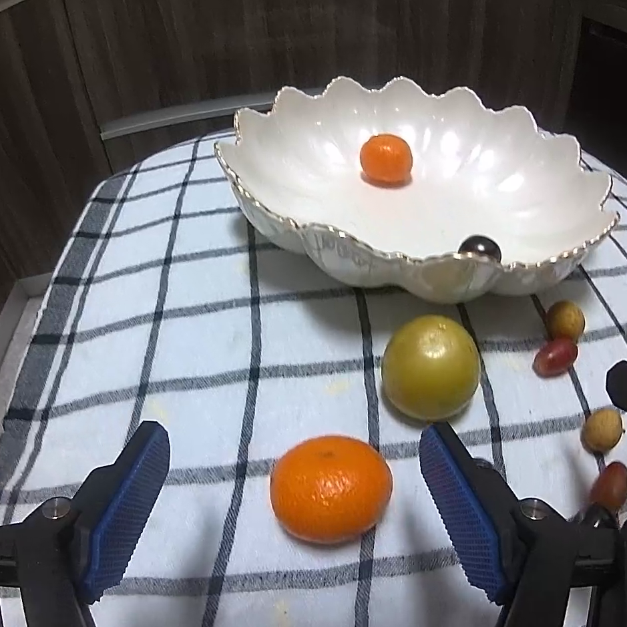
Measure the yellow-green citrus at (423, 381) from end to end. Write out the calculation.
Actual size ≈ 4.8 cm
Edges: (406, 416), (454, 321)
Apparent size = √((454 − 406)² + (416 − 321)²) = 106 px
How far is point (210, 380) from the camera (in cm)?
21.3
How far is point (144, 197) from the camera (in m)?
0.345
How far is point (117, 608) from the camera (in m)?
0.132
